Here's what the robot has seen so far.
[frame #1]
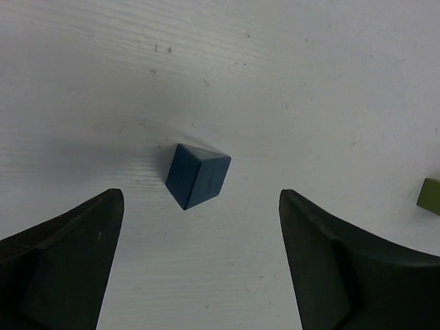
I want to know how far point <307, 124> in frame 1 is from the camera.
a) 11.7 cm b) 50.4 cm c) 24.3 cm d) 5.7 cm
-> c
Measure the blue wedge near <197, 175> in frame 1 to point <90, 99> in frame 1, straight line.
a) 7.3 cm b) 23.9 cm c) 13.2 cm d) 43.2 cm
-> a
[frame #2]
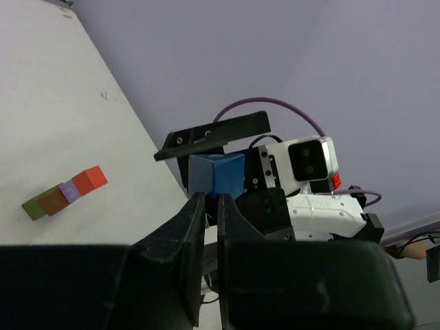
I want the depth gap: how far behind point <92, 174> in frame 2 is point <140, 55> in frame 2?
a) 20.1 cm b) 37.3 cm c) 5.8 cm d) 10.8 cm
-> b
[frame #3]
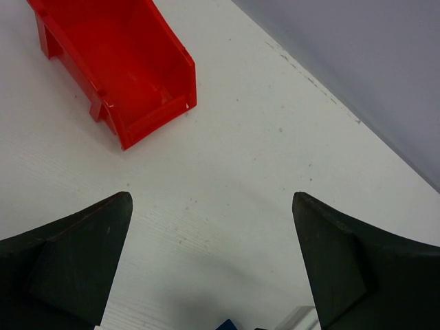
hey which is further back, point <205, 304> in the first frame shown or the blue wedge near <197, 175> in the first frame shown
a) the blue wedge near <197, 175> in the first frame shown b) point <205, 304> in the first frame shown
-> b
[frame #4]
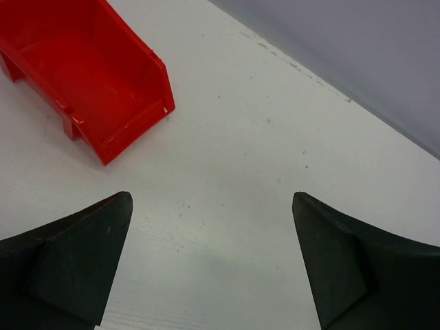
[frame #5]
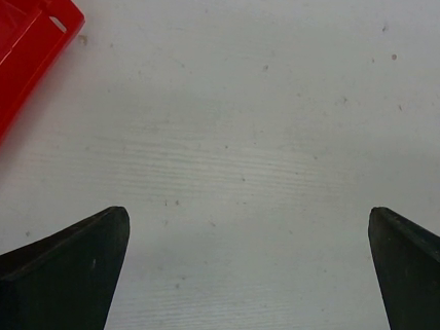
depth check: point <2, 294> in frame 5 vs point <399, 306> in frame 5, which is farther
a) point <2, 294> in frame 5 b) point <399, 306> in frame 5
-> b
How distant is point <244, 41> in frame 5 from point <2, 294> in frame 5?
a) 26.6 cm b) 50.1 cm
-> a
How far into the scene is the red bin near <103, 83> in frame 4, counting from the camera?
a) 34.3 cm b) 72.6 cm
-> a
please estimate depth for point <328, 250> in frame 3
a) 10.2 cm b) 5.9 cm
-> a
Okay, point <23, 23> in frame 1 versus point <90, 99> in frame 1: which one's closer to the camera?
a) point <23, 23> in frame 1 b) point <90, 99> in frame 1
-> a
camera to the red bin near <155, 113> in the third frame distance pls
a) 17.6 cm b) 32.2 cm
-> b
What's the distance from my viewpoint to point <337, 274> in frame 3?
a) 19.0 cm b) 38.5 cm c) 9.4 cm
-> c
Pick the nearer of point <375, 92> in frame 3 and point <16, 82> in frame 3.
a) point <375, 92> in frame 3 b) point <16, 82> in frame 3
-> b
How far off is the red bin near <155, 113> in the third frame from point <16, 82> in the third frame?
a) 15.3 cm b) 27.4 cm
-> a
